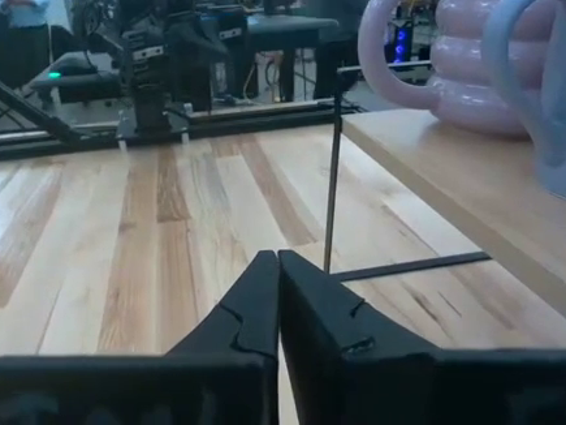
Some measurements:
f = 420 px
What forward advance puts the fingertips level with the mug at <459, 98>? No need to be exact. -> 15 cm.
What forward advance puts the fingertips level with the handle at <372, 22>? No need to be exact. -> 15 cm.
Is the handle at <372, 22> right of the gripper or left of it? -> Right.
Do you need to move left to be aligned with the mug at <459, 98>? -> No.
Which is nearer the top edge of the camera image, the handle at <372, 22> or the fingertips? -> The handle at <372, 22>.
